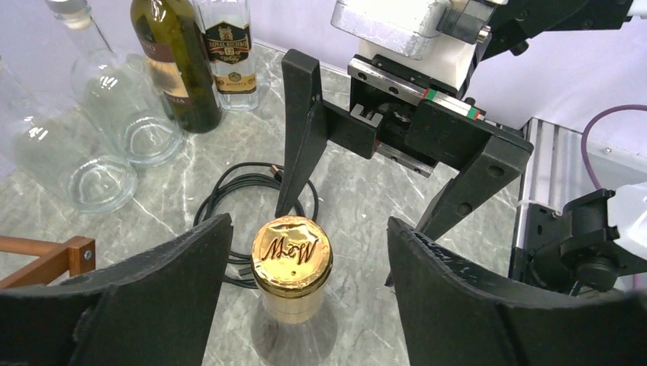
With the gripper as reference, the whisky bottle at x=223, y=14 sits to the left.
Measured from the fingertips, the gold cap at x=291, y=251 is 0.04 meters away.
